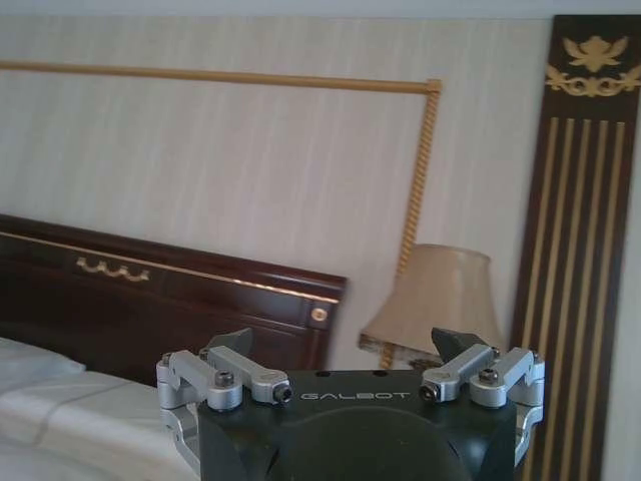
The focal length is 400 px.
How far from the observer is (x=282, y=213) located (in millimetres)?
1534

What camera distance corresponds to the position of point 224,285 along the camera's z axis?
1.420m

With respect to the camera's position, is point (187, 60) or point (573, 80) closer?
point (573, 80)

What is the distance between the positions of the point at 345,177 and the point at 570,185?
2.502 ft

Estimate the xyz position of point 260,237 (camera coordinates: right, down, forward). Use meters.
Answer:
(-0.236, -0.028, 1.536)

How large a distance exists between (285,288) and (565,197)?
38.43 inches

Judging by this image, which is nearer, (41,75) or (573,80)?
(573,80)

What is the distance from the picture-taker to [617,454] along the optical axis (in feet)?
3.754

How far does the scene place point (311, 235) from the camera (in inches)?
58.51

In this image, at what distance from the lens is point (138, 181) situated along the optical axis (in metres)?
1.700

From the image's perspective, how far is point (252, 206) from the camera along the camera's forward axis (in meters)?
1.566

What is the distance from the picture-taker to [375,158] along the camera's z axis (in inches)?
58.42

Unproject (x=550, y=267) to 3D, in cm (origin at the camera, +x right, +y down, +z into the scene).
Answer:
(73.5, 7.1, 126.0)

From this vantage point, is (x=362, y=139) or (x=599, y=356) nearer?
(x=599, y=356)

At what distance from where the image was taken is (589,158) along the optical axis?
4.226 ft

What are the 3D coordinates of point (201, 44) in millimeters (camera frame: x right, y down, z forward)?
(-542, -907, 1775)

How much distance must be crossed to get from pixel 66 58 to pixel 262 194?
1266mm

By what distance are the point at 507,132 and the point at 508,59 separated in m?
0.302

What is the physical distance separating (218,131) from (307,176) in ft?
1.480

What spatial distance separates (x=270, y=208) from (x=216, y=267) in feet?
1.009

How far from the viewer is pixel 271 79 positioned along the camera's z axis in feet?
5.429
